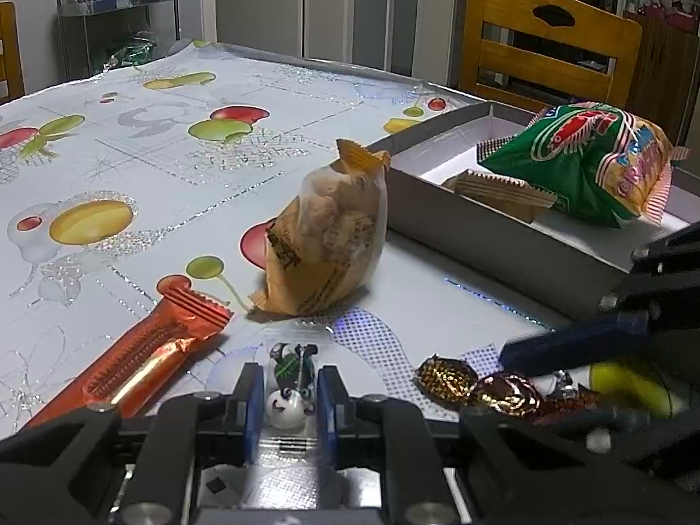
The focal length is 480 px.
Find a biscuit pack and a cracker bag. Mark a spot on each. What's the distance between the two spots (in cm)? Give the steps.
Biscuit pack: pixel (329, 243), depth ≈ 19.4 cm
Cracker bag: pixel (593, 163), depth ≈ 23.2 cm
Offset across the image ≈ 16.8 cm
Depth offset = 23.2 − 19.4 = 3.8 cm
Distance = √(offset across the image² + depth offset²) = √(16.8² + 3.8²) = 17.2 cm
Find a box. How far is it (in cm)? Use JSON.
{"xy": [445, 211], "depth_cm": 23.0}
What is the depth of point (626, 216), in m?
0.218
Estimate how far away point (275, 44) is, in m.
2.473
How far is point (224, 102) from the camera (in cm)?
46.3
